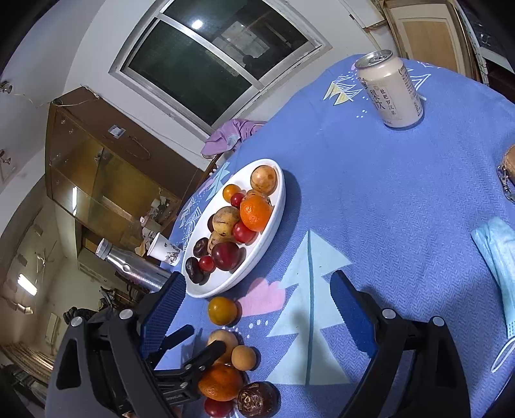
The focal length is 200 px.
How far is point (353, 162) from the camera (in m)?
0.22
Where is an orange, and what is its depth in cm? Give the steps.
Pixel: (254, 209)
Opposite edges: (247, 227), (262, 197)
Span in the image = sqrt((262 - 247)^2 + (227 - 197)^2) = 34 px
True span ≈ 4.2 cm
Depth = focal length * true span / span in the image = 200 * 4.2 / 34 = 24.7 cm
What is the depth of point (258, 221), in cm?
24.4
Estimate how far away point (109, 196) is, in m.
1.51
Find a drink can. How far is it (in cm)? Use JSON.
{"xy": [383, 74], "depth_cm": 13.4}
